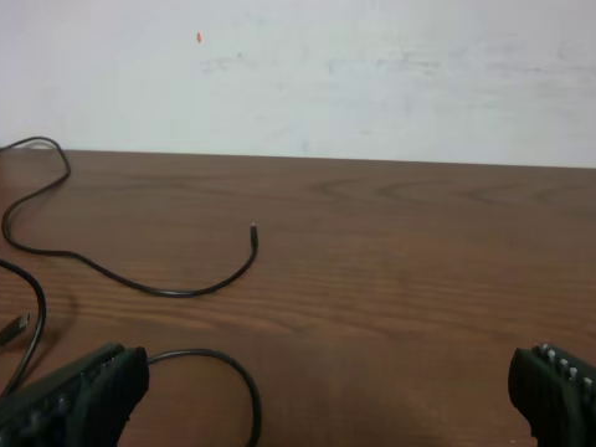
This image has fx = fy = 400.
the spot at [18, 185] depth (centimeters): 55.7
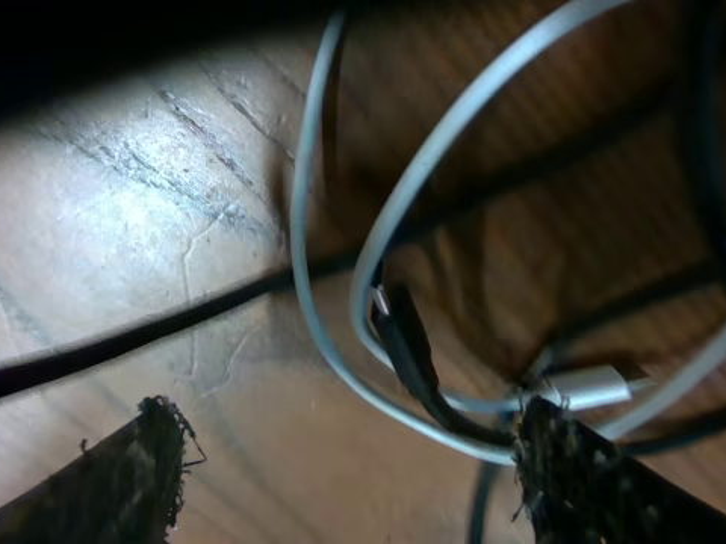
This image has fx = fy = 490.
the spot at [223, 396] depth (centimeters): 13.5
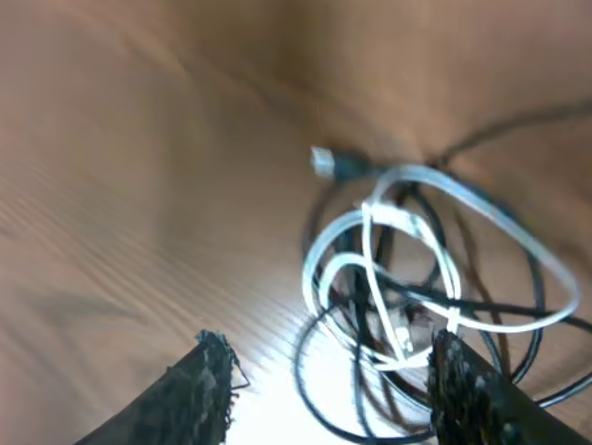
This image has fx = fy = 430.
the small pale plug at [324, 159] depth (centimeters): 28.3
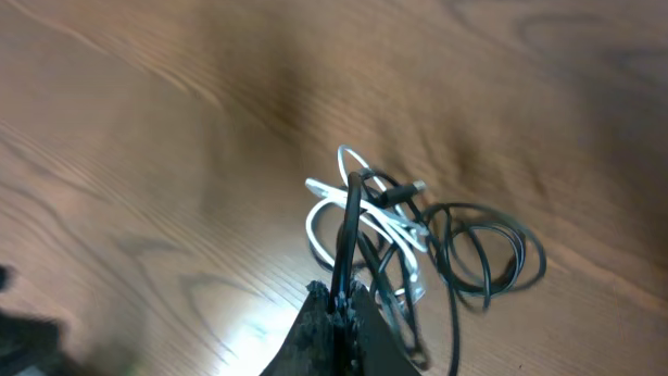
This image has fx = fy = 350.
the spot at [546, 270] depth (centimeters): 36.8
